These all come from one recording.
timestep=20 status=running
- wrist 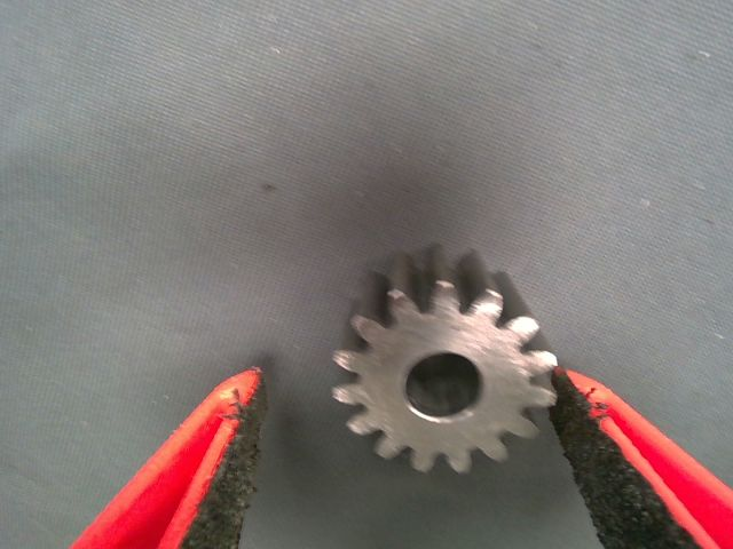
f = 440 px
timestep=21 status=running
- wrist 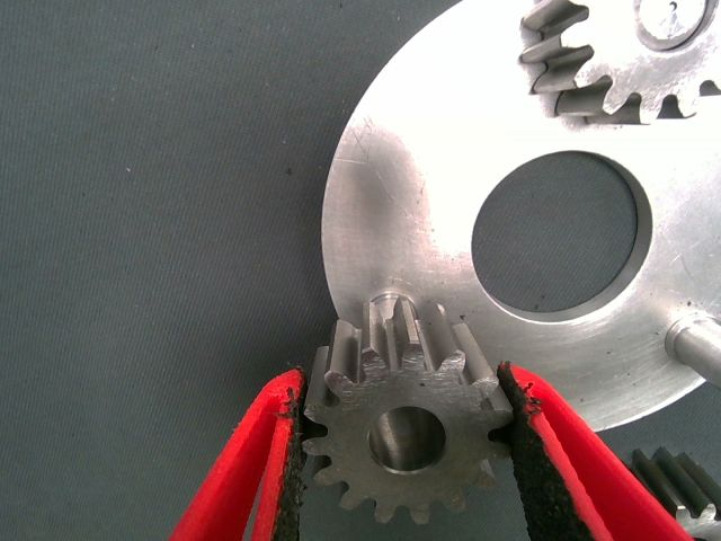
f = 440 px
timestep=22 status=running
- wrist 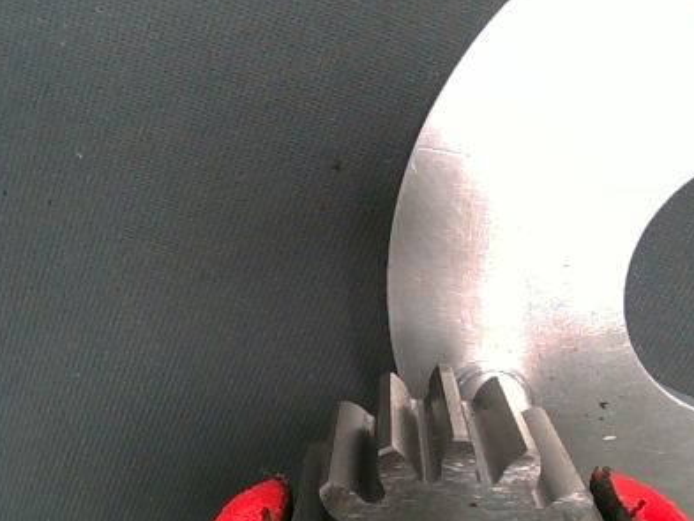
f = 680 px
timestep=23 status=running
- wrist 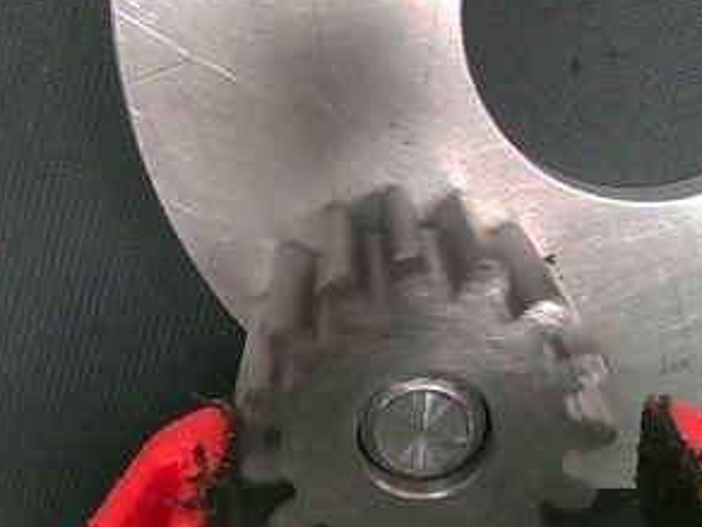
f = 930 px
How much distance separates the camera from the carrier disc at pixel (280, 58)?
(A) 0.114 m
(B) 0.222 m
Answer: A
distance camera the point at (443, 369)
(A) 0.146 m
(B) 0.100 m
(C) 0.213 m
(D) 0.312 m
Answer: B
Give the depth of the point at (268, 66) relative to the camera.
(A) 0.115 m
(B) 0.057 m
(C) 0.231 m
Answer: A
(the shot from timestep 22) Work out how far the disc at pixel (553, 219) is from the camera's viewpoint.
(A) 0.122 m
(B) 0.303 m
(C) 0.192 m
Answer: A
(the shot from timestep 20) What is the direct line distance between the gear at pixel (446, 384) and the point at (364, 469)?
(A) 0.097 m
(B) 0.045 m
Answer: B
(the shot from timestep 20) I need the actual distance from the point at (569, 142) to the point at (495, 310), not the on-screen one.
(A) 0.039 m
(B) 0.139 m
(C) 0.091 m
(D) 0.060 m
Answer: A
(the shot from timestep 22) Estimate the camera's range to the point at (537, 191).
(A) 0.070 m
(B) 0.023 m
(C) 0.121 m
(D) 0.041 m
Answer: C
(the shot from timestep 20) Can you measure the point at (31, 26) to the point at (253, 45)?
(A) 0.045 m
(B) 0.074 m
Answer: A
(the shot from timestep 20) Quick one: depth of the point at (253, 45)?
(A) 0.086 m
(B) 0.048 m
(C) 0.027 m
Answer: A
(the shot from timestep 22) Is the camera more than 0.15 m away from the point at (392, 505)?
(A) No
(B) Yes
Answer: A
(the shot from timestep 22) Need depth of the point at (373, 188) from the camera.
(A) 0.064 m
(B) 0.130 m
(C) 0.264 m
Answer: B
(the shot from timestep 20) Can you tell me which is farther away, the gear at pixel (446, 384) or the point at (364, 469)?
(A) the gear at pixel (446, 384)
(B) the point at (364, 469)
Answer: B
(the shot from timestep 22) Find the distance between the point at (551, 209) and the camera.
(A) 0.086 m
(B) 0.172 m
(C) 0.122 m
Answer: C
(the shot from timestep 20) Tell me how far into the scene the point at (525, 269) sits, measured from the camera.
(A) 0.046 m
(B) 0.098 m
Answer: B
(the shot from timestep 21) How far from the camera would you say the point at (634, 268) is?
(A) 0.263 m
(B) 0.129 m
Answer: B
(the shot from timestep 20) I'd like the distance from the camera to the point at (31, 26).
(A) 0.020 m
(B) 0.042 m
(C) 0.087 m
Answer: C
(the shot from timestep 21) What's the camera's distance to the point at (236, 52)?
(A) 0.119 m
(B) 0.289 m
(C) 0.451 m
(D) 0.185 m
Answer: A
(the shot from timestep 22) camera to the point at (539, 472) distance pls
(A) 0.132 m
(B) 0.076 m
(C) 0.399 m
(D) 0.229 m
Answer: B
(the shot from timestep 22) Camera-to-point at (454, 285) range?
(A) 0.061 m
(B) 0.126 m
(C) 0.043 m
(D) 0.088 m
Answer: B
